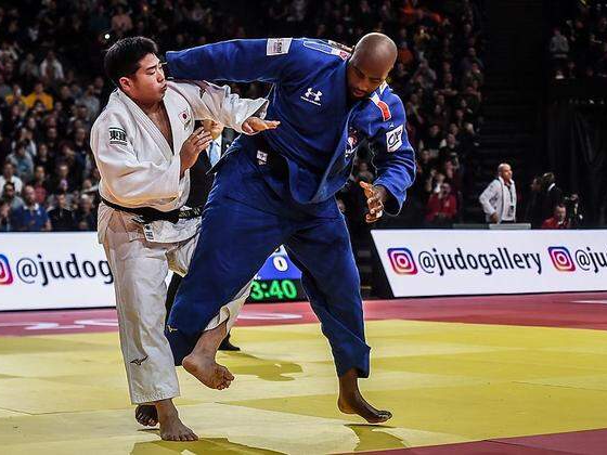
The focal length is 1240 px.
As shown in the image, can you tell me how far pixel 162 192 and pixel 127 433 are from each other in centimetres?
122

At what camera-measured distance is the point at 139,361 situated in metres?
5.63

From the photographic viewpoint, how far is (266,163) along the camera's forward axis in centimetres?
598

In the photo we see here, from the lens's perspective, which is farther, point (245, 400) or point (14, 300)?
point (14, 300)

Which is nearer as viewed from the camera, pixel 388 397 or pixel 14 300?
pixel 388 397

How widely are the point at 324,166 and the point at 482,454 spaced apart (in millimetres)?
1598

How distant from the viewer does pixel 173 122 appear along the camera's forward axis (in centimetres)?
574

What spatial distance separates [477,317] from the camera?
13.9 metres

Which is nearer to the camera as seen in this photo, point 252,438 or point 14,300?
point 252,438

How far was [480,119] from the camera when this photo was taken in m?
25.4

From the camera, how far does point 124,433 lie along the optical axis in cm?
589

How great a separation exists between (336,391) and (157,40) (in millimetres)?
16887

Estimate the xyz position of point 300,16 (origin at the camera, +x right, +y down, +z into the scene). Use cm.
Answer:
(-6, -457, 2685)

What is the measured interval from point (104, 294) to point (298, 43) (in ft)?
31.9

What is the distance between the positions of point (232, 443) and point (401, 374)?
310cm

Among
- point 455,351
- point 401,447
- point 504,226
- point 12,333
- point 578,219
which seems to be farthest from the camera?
point 578,219

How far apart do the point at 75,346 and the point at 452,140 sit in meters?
13.5

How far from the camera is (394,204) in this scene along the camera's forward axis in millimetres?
6002

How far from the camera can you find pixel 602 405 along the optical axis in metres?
6.80

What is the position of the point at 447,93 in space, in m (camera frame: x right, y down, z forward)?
(2.88, -2.69, 24.89)

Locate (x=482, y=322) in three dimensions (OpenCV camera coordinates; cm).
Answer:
(192, 101, 1327)

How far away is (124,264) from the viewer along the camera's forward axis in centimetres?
568

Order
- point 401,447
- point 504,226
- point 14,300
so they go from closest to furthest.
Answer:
point 401,447
point 14,300
point 504,226
